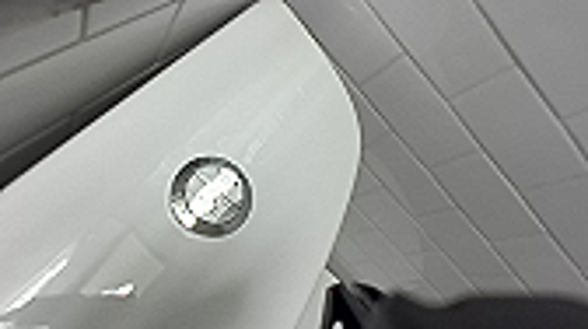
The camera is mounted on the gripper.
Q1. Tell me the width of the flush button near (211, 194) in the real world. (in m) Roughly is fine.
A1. 0.06 m

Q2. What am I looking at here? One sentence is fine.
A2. It's a tilted view of a shiny white object with a round metallic piece set into it, in front of pale tiles, with something dark at the bottom edge.

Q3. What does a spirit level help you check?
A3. It shows whether a surface is truly horizontal or vertical.

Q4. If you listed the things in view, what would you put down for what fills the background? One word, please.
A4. Tiles

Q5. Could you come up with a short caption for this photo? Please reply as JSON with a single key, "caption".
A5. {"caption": "A glossy white surface with a round silvery fitting"}

